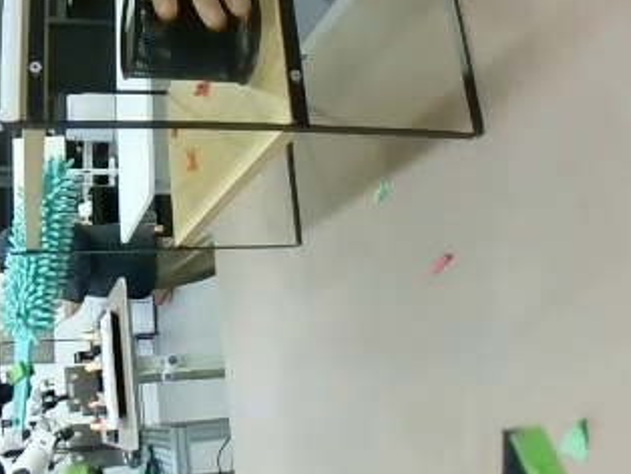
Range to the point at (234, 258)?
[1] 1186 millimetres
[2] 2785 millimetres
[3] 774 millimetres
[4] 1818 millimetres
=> [1]
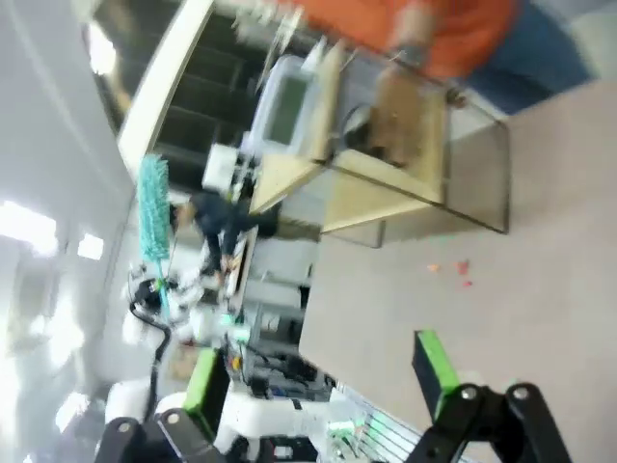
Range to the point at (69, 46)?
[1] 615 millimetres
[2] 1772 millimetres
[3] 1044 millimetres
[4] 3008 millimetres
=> [2]
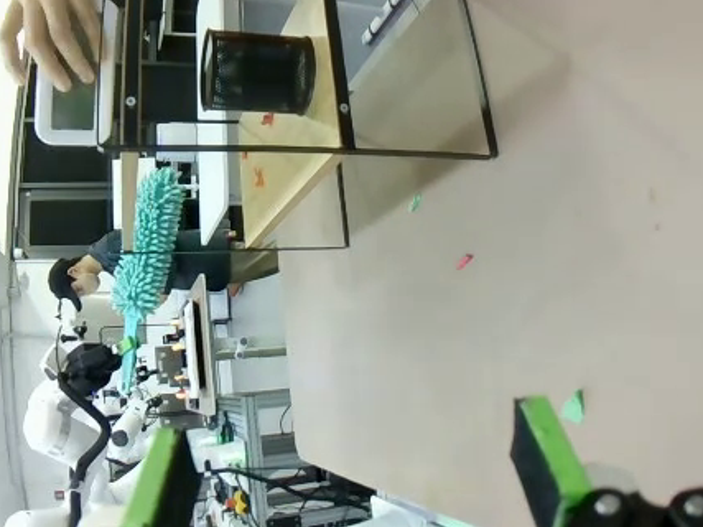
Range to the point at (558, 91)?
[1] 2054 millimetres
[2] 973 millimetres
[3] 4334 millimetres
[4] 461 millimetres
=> [4]
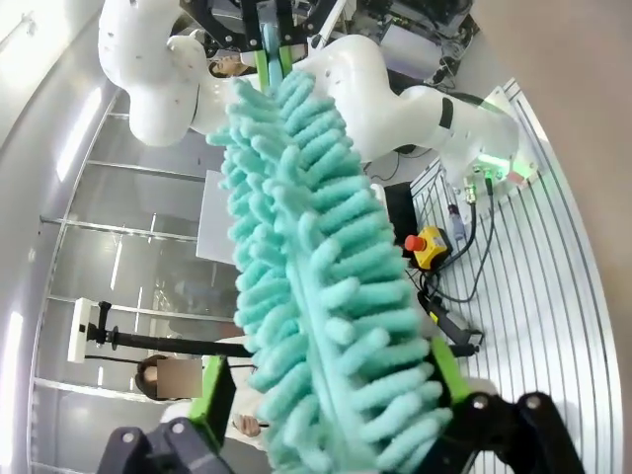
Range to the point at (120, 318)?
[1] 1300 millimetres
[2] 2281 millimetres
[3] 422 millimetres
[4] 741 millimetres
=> [2]
